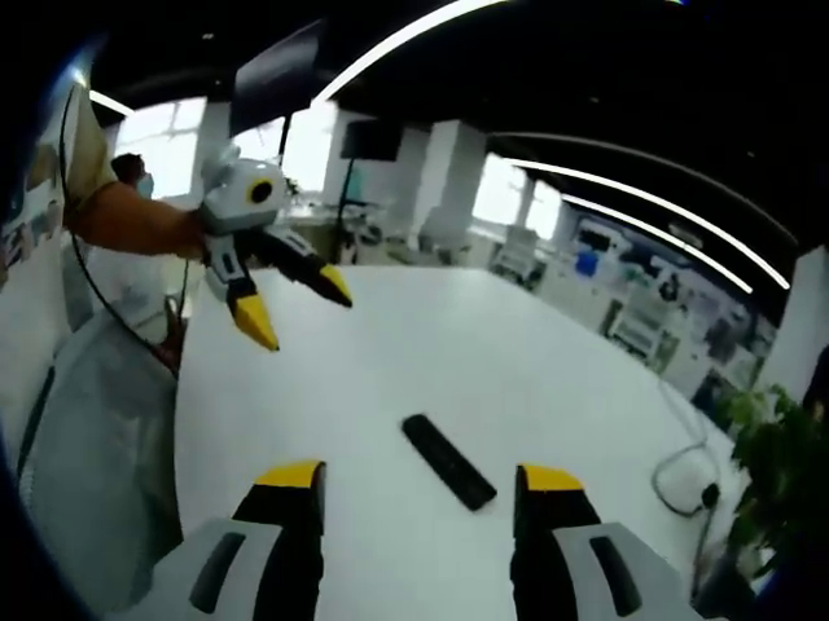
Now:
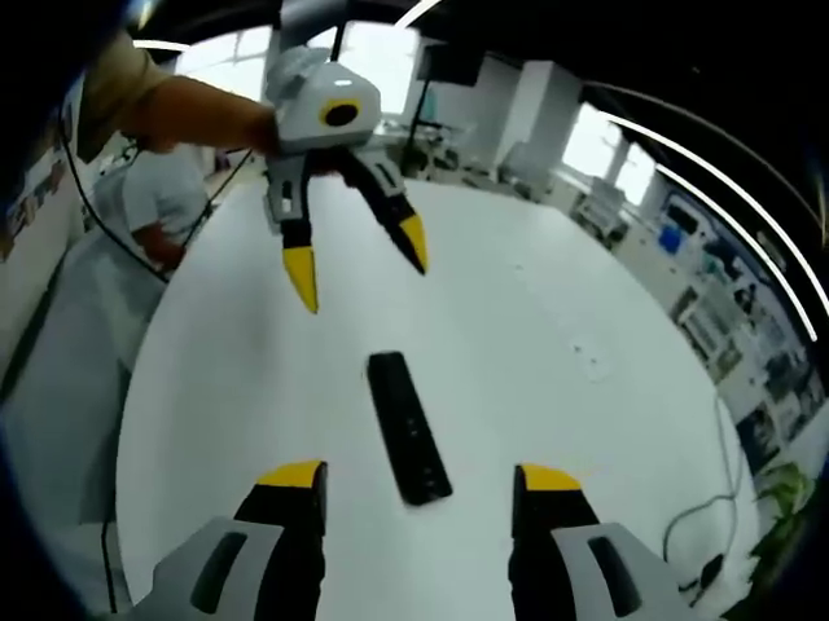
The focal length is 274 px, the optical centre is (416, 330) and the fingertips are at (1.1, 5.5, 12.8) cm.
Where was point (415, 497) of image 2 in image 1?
[470, 502]
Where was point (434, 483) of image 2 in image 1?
[475, 490]
